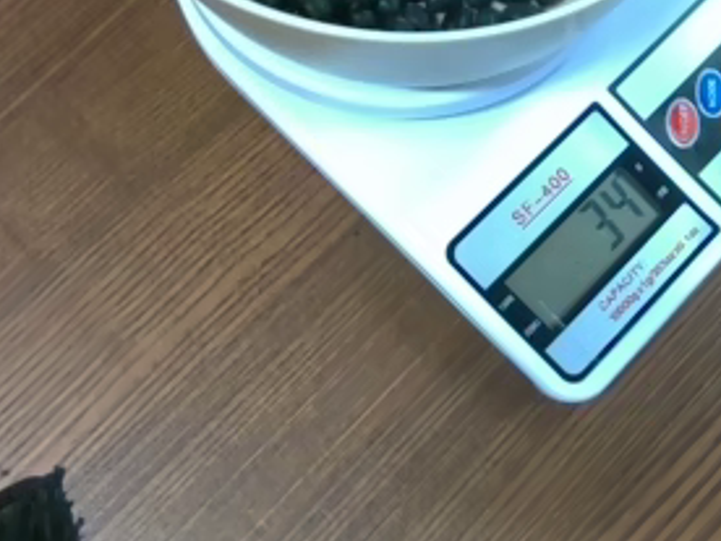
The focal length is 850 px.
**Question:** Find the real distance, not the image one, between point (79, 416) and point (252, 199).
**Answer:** About 3.2 inches apart.

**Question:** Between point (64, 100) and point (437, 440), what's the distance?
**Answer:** Best guess: 6.4 inches.

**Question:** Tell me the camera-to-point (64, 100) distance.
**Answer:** That's 11.4 inches.

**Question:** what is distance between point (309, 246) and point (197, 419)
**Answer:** About 2.4 inches, straight-line.

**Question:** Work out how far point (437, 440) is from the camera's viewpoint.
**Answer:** 10.2 inches or so.

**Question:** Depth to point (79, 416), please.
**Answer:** It's 10.6 inches away.

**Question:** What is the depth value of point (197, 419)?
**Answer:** Looks like 10.5 inches.

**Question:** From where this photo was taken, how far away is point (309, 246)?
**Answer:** Approximately 10.8 inches.

